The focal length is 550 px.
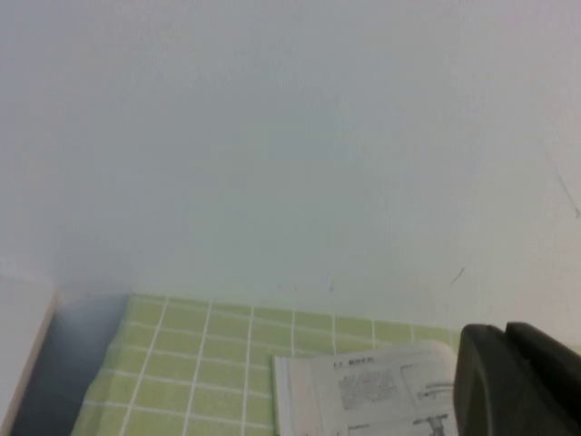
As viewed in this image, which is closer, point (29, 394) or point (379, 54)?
point (379, 54)

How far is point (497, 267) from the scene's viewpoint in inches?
25.07

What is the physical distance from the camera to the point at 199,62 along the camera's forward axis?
19.49 inches

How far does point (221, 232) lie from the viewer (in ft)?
1.921

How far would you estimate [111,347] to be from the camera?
20.68 inches

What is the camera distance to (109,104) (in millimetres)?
508

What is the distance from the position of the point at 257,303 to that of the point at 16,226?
0.267m

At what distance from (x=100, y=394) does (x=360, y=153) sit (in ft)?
1.077

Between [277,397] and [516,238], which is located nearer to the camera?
[277,397]

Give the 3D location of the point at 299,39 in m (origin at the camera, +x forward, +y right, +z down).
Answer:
(0.493, 0.011, -0.167)

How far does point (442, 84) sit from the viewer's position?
52.7cm

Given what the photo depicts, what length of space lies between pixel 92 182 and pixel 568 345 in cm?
59.7

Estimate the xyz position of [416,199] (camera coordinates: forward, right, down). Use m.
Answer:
(0.585, 0.138, -0.028)

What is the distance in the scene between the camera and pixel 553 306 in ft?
2.196

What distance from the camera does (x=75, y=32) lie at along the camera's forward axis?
1.549 ft

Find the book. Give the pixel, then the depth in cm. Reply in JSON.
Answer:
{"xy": [364, 396], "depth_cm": 50.7}

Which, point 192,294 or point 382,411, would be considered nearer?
point 382,411

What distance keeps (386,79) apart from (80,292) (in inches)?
15.56
